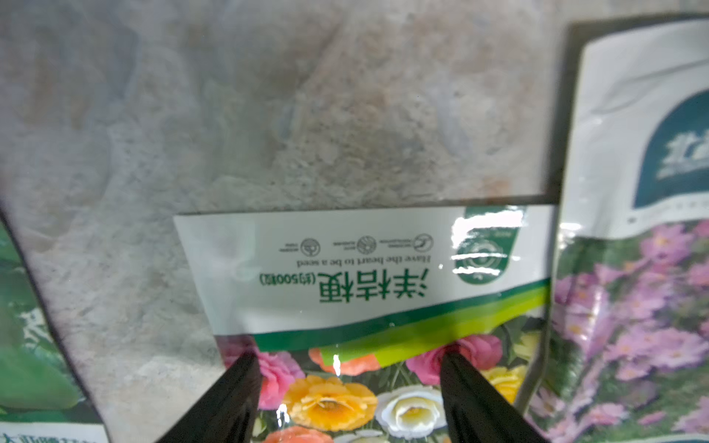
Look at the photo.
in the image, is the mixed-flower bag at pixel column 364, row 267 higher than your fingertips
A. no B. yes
B. yes
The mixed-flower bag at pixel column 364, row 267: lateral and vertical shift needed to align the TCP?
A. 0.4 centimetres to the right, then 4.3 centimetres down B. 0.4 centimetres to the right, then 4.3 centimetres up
B. 0.4 centimetres to the right, then 4.3 centimetres up
